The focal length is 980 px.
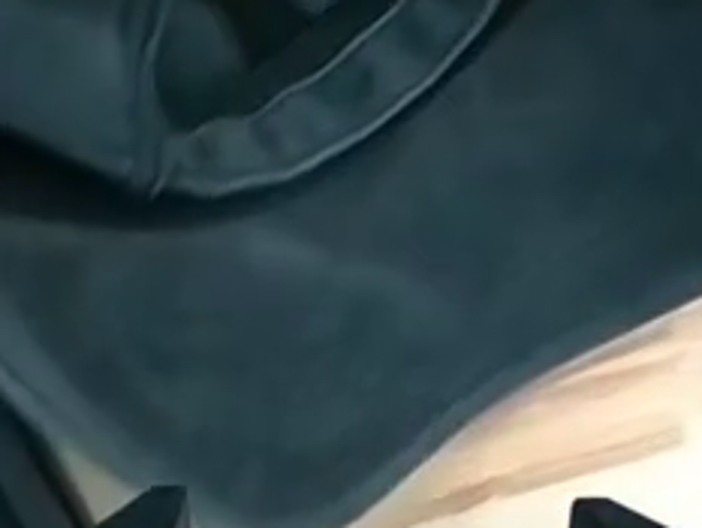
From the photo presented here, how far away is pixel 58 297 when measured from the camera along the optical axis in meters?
0.165

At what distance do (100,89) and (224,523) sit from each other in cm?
8.5

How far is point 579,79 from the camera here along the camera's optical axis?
0.649 ft

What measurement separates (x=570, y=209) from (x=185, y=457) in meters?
0.095

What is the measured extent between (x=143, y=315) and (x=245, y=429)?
0.032 metres

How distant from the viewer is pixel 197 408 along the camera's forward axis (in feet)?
0.600

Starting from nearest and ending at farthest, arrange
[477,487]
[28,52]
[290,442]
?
[28,52], [290,442], [477,487]

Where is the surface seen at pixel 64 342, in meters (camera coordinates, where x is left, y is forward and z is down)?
(0.049, 0.165, 0.014)

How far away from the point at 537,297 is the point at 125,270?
9.1 cm

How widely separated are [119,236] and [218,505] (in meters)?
0.055

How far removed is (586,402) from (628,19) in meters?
0.093

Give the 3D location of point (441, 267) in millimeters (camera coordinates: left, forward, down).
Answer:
(-19, 212, 1)

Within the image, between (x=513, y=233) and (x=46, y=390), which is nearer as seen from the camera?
(x=46, y=390)

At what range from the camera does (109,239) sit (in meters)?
0.171

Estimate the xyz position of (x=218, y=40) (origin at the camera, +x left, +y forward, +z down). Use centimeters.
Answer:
(2.7, 20.1, -4.4)

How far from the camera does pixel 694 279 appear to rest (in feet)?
0.705

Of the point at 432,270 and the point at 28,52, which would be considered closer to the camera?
the point at 28,52

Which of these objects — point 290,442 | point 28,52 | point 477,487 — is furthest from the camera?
point 477,487

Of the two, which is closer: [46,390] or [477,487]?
[46,390]

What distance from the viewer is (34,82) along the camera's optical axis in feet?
0.498

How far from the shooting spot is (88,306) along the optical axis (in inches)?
6.63

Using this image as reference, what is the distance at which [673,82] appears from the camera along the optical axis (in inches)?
7.66

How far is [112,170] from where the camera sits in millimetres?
166
